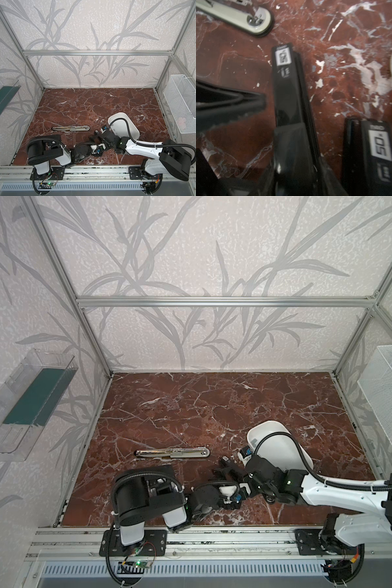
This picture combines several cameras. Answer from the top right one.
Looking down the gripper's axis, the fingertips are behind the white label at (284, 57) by 56 mm.
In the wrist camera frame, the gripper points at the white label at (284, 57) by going up.
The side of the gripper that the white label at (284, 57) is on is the left.
